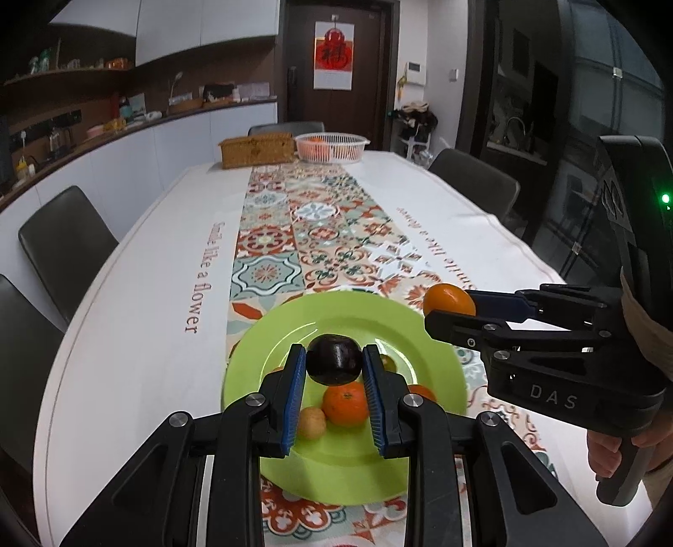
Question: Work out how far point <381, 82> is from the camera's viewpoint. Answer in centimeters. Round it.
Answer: 172

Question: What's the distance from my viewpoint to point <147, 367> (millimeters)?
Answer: 222

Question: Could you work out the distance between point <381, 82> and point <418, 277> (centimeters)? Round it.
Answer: 225

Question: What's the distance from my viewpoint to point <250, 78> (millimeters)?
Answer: 1379

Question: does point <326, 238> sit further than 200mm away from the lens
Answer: yes

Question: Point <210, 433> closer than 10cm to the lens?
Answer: yes

